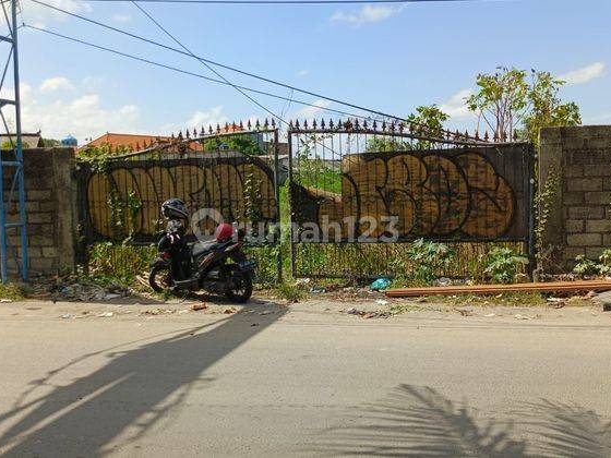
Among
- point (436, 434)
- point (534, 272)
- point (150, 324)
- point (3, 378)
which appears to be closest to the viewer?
point (436, 434)

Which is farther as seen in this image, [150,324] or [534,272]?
[534,272]

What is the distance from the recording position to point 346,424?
3.82 meters

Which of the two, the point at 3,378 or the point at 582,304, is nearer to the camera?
the point at 3,378

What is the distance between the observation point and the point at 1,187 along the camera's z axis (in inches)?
340

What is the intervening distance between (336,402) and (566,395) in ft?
5.39

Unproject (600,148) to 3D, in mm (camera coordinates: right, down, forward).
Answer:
(4120, -1120, 8460)

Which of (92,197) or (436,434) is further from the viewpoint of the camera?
(92,197)

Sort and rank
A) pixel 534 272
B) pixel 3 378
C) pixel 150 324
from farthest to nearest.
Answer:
pixel 534 272 → pixel 150 324 → pixel 3 378

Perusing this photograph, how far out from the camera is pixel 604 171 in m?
8.47

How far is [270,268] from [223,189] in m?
1.46

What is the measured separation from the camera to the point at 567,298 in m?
7.83

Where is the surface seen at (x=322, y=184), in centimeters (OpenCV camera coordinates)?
(25, -66, 899)

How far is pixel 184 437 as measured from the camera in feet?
12.0

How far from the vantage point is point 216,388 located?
4.55 m

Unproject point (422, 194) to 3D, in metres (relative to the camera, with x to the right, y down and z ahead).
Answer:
(1.73, -0.51, 8.92)

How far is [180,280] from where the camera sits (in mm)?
8453

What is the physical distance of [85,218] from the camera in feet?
32.6

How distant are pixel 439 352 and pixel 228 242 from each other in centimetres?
362

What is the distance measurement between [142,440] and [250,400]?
888 mm

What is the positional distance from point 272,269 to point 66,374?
449cm

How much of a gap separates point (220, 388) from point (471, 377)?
1959mm

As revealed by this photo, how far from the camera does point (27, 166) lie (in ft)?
32.2
